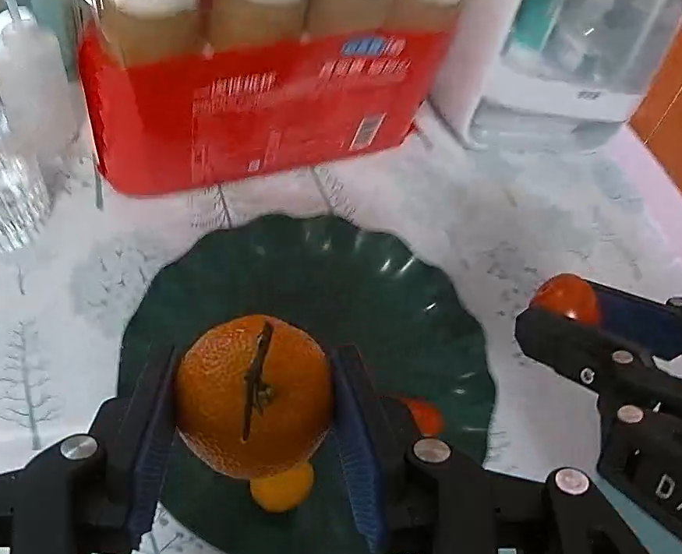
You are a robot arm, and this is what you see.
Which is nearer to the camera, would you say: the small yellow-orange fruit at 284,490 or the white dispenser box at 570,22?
small yellow-orange fruit
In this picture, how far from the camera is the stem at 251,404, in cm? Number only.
9.6
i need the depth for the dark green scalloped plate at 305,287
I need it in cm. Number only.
33.7
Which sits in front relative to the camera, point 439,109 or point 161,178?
point 161,178
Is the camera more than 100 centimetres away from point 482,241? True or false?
False
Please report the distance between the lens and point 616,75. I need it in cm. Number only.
41.2
